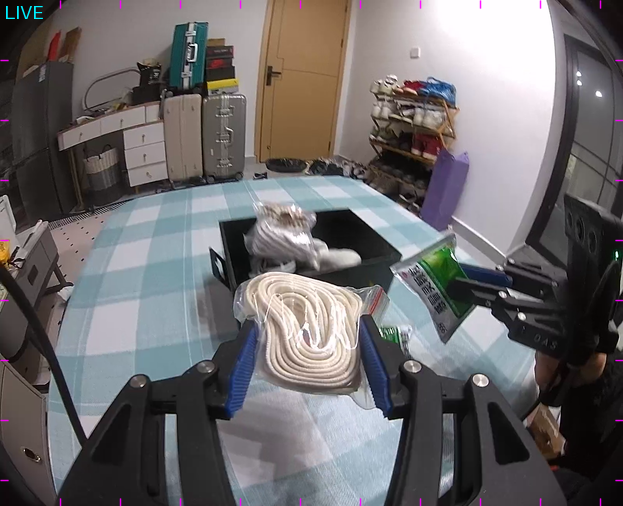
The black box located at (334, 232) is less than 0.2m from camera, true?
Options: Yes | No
No
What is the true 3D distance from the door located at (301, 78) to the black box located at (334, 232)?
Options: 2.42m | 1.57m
2.42m
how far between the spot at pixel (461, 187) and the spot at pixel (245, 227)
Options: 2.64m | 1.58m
1.58m
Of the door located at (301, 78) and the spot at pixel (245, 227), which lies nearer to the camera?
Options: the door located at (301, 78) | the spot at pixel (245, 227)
the spot at pixel (245, 227)
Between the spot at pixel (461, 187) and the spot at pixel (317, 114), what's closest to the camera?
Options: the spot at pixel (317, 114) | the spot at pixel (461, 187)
the spot at pixel (461, 187)
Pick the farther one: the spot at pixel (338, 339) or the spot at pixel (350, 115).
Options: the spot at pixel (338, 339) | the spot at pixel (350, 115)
the spot at pixel (350, 115)
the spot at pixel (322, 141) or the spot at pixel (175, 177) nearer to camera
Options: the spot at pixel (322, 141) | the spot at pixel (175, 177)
the spot at pixel (175, 177)
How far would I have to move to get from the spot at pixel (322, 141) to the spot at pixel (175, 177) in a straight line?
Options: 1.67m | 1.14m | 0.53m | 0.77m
1.67m
